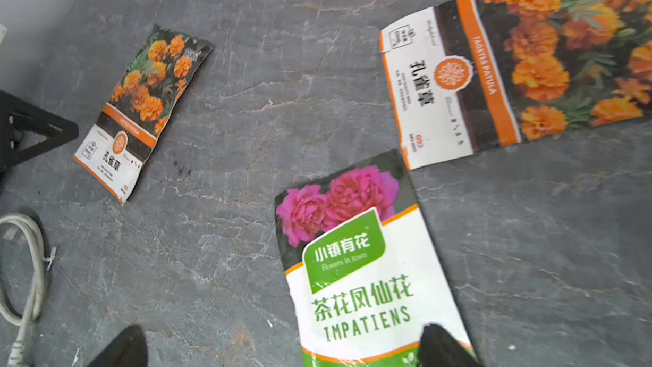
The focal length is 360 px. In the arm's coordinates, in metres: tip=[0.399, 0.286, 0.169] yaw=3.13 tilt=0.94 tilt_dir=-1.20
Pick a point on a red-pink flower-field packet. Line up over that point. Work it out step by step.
Red-pink flower-field packet: pixel (367, 284)
Where the gripper would land: (400, 315)
Error right in the picture ≈ -0.018 m
Error up in the picture ≈ 0.017 m
Picture right, in the arm's axes = (cos(yaw), sin(yaw)) = (cos(3.13), sin(3.13)) = (-1.000, 0.012)
Picture up, in the arm's axes = (-sin(yaw), cos(yaw)) = (-0.012, -1.000)
Move = error right · picture right + error up · picture up = -0.018 · (-1.000, 0.012) + 0.017 · (-0.012, -1.000) = (0.018, -0.017) m
Goal = tip + move = (0.399, 0.286) + (0.018, -0.017) = (0.417, 0.269) m
Length of the move = √(0.018² + (-0.017)²) = 0.025 m
Lined up before moving (within 0.02 m)? 0.025 ≥ 0.02, so no
